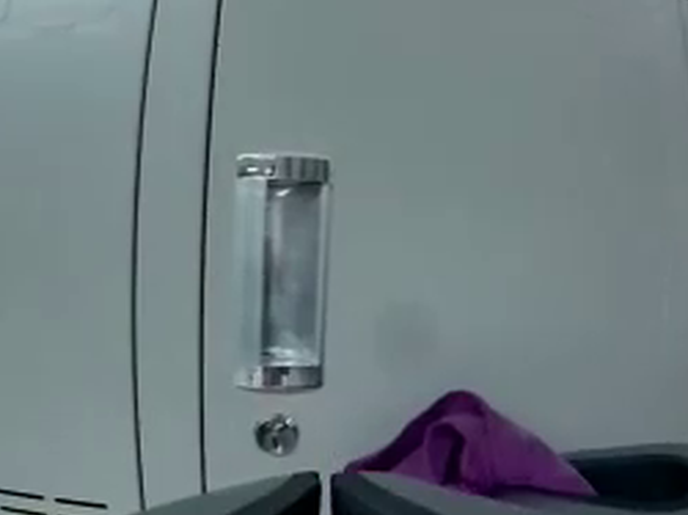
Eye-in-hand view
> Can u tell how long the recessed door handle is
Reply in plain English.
In real life, the recessed door handle is about 10.6 cm long.
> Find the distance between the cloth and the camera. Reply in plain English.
The distance between the lens and the cloth is 17.5 cm.
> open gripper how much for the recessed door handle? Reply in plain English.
The width of the recessed door handle is 4.0 cm.
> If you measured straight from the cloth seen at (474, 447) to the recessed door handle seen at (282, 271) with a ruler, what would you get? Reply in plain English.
Going straight from the cloth to the recessed door handle covers 11.9 cm.
